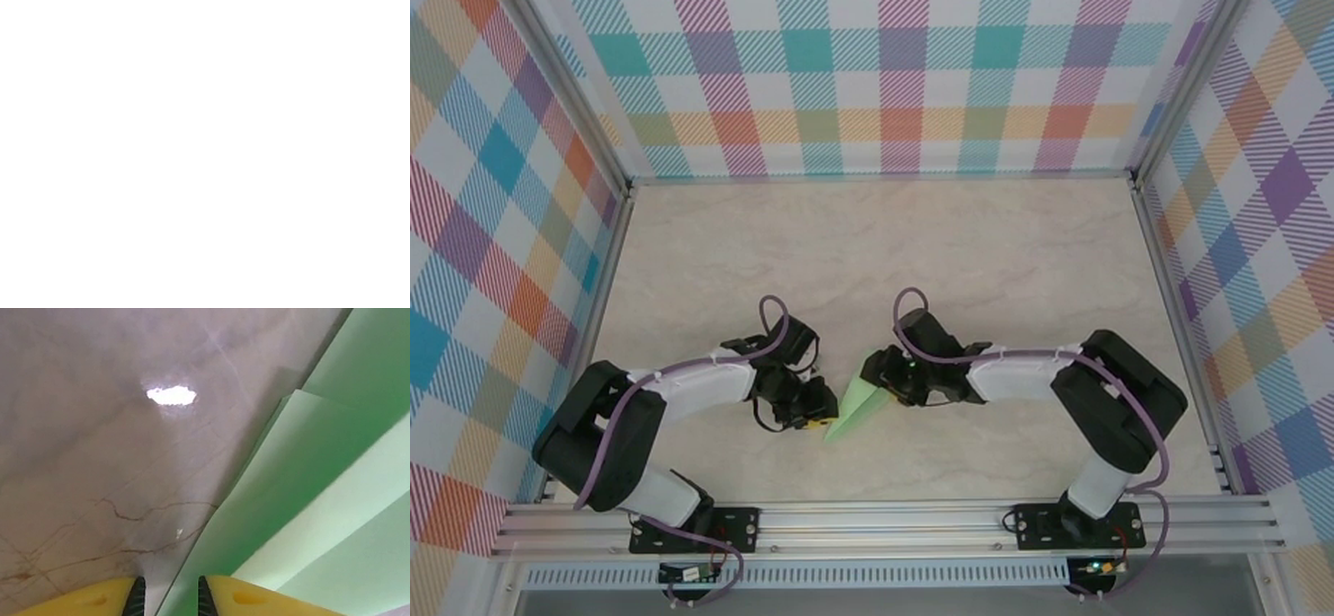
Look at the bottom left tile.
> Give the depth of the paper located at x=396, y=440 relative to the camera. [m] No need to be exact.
Depth: 0.09 metres.
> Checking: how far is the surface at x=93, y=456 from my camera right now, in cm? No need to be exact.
Roughly 7 centimetres.
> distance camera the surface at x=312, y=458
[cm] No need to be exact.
Its depth is about 10 centimetres.
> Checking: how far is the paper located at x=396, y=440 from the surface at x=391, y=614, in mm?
Close to 126 millimetres.
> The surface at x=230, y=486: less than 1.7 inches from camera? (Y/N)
N.
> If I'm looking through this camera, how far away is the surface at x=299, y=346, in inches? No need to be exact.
3 inches or so.
